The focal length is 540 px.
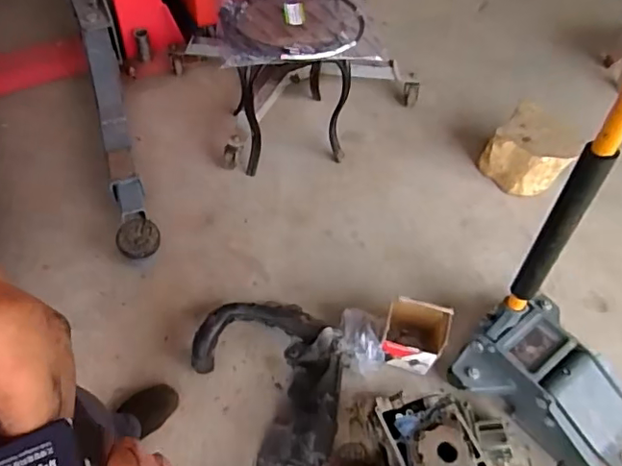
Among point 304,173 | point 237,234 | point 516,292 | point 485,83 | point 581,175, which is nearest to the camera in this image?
point 581,175

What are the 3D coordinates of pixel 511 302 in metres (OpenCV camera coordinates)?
(0.416, 0.143, 1.266)

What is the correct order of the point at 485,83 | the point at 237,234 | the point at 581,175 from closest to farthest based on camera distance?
the point at 581,175
the point at 237,234
the point at 485,83

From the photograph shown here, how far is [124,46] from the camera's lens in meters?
1.85

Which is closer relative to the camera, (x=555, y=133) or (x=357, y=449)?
(x=357, y=449)

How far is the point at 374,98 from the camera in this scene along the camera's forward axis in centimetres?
185.2

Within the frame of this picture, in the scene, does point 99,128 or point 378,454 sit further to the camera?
point 99,128

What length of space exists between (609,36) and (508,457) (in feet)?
5.22

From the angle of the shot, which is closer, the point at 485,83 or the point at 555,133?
the point at 555,133

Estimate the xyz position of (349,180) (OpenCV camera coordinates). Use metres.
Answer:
(0.105, -0.165, 1.675)

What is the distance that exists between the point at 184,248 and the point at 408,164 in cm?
71.6

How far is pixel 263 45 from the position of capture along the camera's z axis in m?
1.31

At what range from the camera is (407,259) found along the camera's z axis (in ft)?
5.13

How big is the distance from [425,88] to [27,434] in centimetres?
208.4

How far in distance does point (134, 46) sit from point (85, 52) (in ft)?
0.59

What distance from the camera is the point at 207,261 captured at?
1.53m

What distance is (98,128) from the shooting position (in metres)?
1.63

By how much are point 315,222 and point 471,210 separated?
444mm

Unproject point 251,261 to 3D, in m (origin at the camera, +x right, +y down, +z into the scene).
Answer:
(-0.173, 0.077, 1.497)

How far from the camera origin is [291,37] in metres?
1.35

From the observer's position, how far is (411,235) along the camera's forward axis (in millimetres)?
1576

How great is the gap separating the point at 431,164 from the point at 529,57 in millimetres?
762

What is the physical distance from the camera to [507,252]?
5.210 ft
